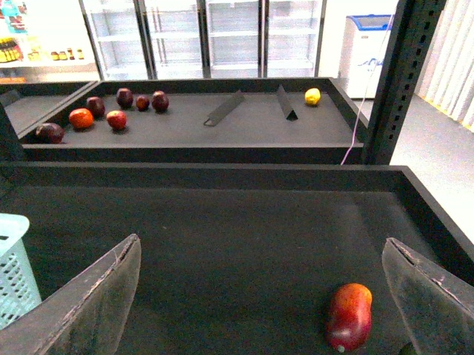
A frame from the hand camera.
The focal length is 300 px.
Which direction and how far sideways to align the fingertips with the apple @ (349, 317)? right: 16.3 centimeters
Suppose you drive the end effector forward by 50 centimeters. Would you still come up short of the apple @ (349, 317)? nope
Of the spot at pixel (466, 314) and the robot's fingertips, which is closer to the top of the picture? the robot's fingertips
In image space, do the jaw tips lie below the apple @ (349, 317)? nope
